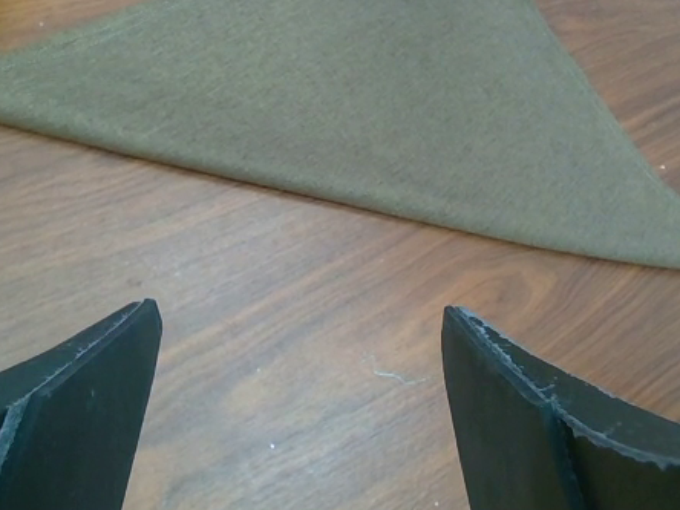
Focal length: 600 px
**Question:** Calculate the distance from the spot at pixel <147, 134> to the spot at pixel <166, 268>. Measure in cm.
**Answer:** 8.9 centimeters

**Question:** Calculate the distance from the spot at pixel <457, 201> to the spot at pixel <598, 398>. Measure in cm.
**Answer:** 38.2 centimeters

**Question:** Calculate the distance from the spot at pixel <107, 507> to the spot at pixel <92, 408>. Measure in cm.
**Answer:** 2.3 centimeters

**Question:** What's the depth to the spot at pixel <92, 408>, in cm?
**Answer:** 10.7 centimeters

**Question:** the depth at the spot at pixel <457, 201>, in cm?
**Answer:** 46.3 centimeters

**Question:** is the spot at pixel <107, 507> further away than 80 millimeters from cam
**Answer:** yep

